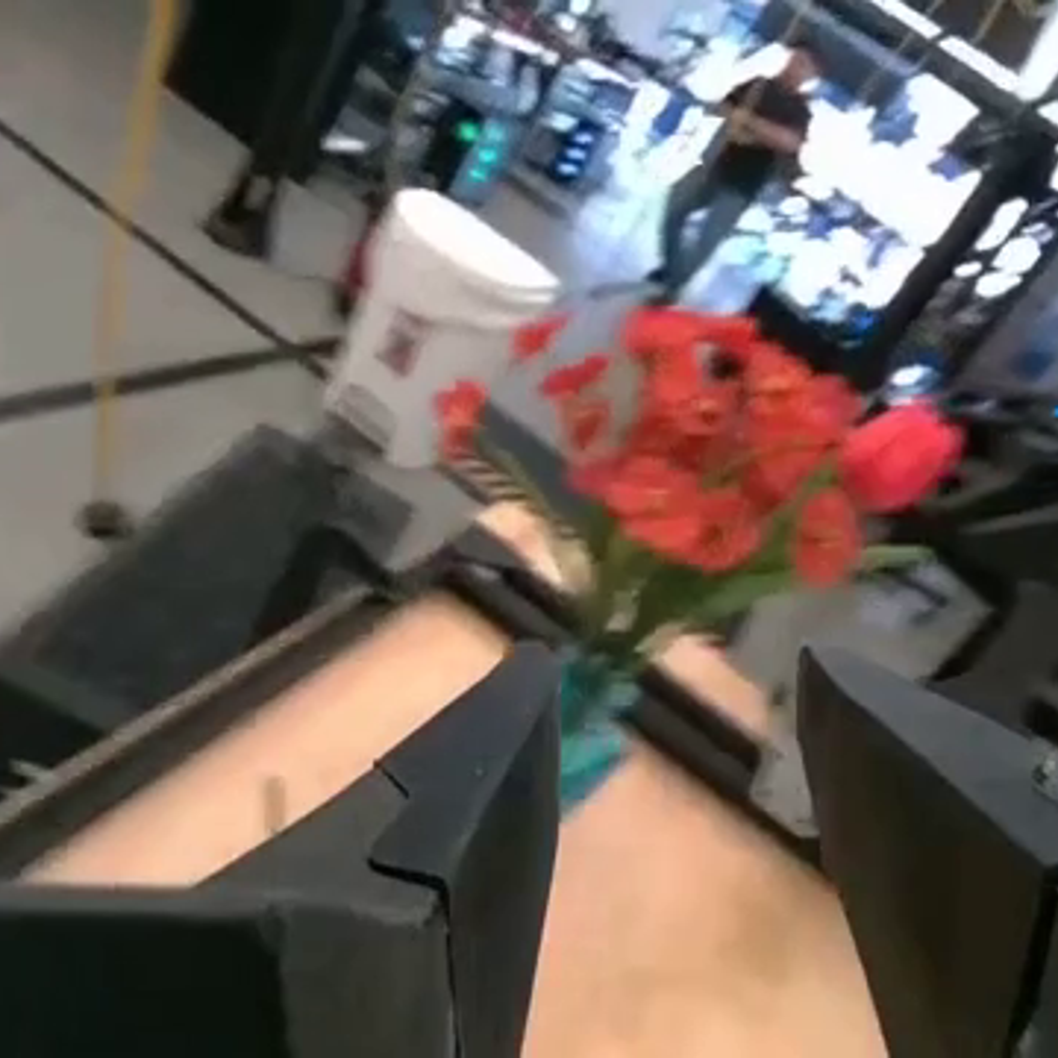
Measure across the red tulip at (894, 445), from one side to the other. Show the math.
Real size: about 3.7 cm
Opposite edges: (878, 416), (923, 496)
Size in the image = sqrt((923 - 878)^2 + (496 - 416)^2) = 92 px
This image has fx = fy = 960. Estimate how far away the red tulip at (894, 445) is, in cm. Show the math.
Depth = focal length * real size / size in the image = 960 * 3.7 / 92 = 38.6 cm
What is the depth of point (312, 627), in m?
0.59
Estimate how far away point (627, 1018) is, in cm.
50.4
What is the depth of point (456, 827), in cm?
6.5
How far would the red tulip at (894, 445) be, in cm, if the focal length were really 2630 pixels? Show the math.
Depth = focal length * real size / size in the image = 2630 * 3.7 / 92 = 105.8 cm
